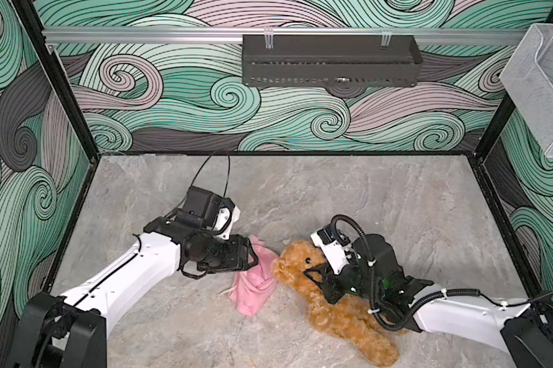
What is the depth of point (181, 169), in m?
1.203
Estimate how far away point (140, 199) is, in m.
1.123
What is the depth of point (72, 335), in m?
0.434
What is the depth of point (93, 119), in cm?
118.5
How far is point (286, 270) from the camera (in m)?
0.856
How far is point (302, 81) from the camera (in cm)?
105.9
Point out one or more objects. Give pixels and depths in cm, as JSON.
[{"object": "back aluminium rail", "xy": [380, 35], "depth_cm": 95.2}]
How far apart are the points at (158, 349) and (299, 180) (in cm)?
57.5
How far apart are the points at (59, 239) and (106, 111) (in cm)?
37.6
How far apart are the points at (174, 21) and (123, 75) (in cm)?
22.7
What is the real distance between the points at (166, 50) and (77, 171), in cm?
45.4
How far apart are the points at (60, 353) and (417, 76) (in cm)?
84.9
